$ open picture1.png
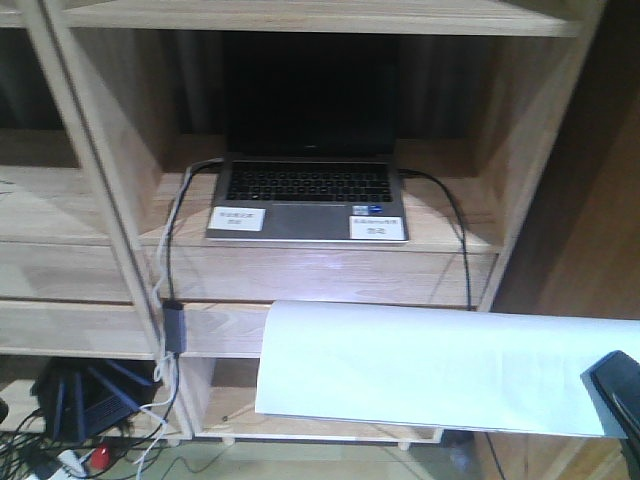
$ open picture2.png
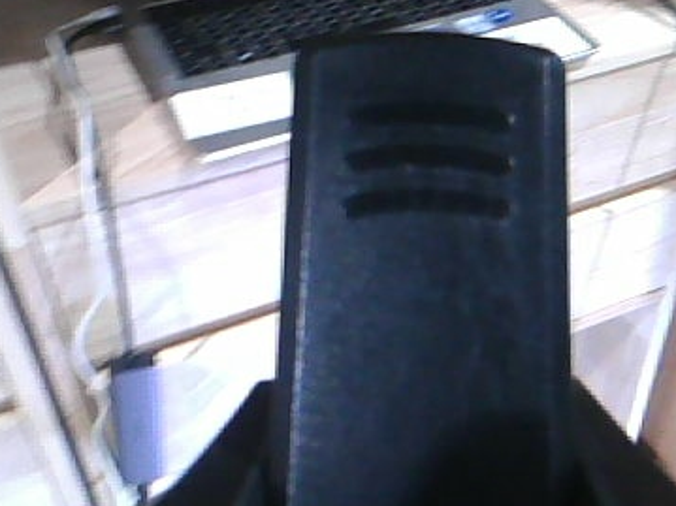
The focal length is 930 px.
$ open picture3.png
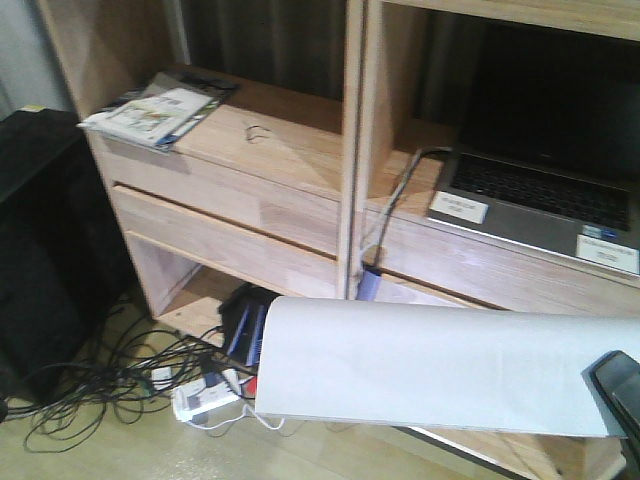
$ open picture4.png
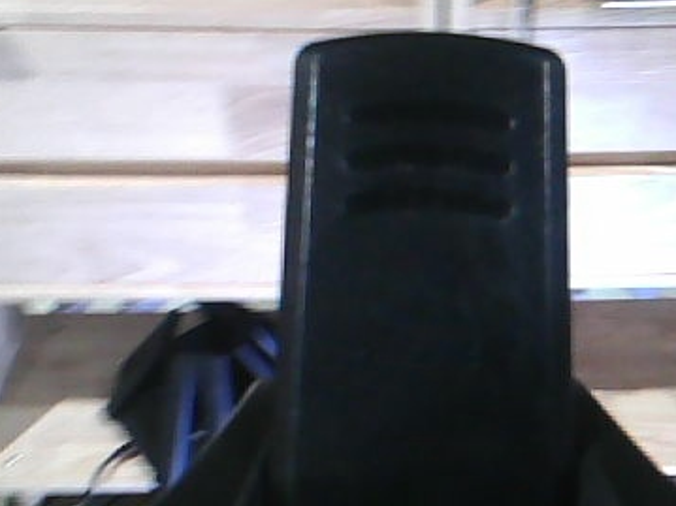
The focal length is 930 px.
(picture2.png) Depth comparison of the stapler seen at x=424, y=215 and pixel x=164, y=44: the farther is pixel x=164, y=44.
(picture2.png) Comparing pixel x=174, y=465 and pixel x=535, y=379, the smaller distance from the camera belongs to pixel x=535, y=379.
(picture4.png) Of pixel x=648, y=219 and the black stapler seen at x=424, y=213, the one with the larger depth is pixel x=648, y=219.
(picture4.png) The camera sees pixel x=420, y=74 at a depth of 10.7 cm.
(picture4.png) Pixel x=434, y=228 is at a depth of 10.5 cm.
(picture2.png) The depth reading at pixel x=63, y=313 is 63.1 cm.
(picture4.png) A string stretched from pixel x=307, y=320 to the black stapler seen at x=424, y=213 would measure 1.8 cm.
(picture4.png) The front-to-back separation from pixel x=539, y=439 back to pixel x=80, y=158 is 73.1 cm.
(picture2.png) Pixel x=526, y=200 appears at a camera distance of 10.0 cm.
